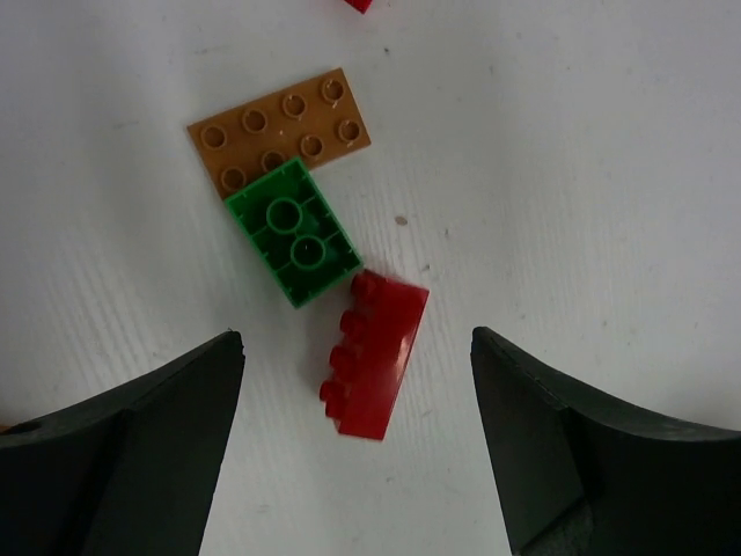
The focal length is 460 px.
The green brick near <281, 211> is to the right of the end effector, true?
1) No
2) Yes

1) No

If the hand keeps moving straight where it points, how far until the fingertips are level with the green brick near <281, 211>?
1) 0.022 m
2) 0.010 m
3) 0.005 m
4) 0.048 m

4) 0.048 m

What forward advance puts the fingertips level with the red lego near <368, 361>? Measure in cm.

0.8 cm.

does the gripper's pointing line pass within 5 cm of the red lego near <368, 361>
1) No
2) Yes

2) Yes

